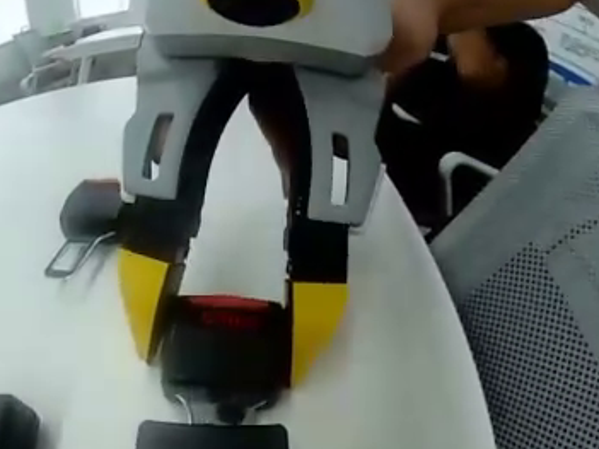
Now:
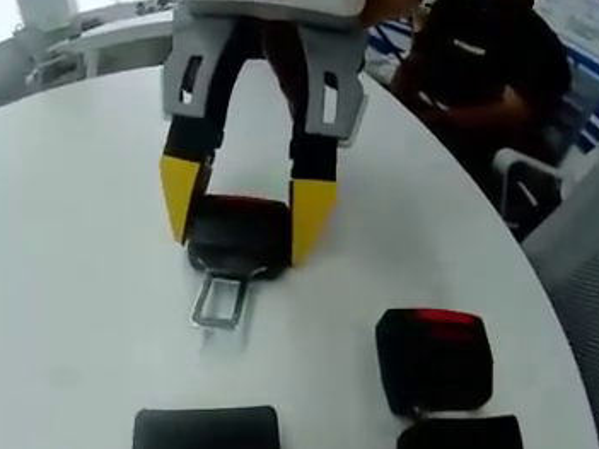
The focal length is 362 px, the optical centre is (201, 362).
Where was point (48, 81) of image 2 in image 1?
[42, 85]
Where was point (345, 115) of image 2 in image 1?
moved
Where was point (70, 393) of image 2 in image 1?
out of view
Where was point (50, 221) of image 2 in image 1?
out of view
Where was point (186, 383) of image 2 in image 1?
out of view
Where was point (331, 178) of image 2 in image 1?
moved
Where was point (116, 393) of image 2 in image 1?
out of view
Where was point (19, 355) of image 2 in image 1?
out of view
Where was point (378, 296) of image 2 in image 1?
hidden
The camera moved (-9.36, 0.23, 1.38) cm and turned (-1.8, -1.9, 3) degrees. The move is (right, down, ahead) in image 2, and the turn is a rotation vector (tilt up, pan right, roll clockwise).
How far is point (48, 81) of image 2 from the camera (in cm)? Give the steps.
Match in image 1: (42, 85)
Lens distortion: too large to triangulate
Estimated depth ≈ 168.1 cm
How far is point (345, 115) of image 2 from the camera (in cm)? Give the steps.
Match in image 1: it moved, so can't triangulate
Estimated depth ≈ 13.0 cm
